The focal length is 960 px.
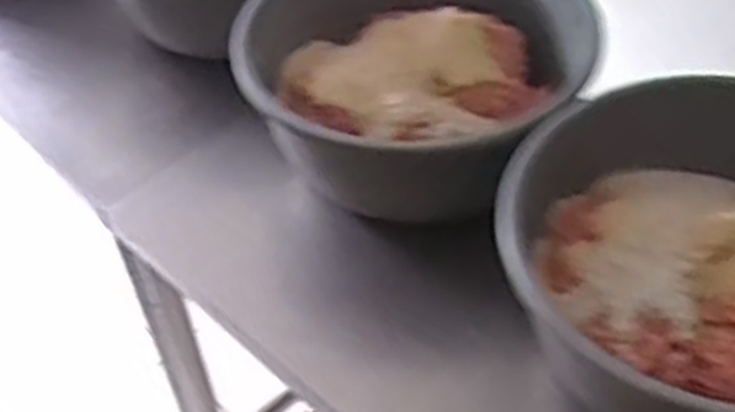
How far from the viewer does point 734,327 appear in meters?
0.788

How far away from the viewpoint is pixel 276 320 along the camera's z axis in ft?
3.083

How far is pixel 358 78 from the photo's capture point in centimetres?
104.7

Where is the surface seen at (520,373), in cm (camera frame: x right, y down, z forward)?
(13.6, 14.9, 86.2)

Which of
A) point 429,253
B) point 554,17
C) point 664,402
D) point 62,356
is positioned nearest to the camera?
point 664,402

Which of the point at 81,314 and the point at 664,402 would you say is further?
the point at 81,314

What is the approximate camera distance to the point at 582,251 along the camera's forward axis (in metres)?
0.866

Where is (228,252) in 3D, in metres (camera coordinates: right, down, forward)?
(-0.146, 0.049, 1.018)

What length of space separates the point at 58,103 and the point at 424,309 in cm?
57.6

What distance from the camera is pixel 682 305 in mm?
795

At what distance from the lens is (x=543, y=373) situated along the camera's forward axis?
2.792ft

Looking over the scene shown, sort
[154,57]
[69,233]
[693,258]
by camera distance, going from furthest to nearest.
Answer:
1. [69,233]
2. [154,57]
3. [693,258]

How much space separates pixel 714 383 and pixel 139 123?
0.711 metres

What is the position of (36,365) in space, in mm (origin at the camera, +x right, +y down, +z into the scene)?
(-655, 316, 1932)

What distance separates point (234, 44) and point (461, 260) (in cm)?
32.0

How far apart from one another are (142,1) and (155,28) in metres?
0.041

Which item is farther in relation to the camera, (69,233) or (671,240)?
(69,233)

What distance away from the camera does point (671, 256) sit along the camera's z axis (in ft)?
2.784

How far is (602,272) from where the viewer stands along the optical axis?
850mm

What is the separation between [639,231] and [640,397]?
21.2cm

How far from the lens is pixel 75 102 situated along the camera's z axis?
121.2 centimetres

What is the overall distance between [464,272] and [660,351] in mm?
203
